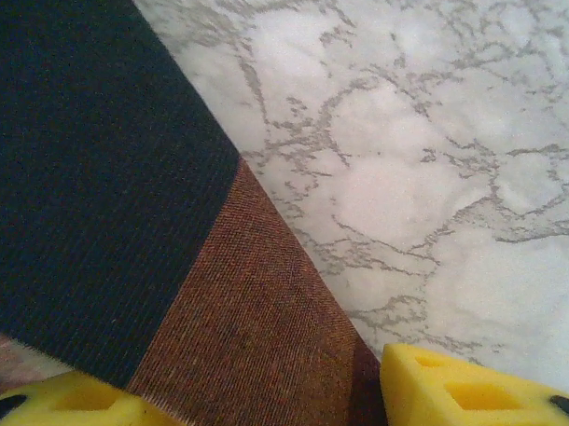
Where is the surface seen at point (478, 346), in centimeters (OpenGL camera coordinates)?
(5.7, -3.9, -10.5)

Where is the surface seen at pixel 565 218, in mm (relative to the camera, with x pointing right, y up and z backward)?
(79, -2, -101)

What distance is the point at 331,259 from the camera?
9.9cm

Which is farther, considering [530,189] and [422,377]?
[530,189]

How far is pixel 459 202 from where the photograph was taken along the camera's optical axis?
0.099 meters

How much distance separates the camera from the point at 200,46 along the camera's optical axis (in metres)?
0.089

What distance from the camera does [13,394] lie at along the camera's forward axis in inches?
2.52

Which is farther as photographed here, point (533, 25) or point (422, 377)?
point (533, 25)

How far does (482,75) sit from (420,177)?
3.1cm

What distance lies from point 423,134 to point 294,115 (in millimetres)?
34

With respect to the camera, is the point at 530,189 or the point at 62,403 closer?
the point at 62,403

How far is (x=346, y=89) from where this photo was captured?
93 mm

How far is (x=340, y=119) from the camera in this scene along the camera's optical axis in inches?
3.70

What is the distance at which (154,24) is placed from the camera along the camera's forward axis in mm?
88

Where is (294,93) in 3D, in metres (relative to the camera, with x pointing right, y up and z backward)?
(0.002, 0.030, -0.092)

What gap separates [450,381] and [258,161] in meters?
0.064

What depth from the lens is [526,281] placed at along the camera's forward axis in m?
0.103

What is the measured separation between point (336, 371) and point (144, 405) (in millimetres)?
43

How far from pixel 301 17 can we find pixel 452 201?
0.062 metres

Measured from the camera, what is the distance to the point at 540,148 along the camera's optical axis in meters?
0.098

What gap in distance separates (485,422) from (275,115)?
0.249ft
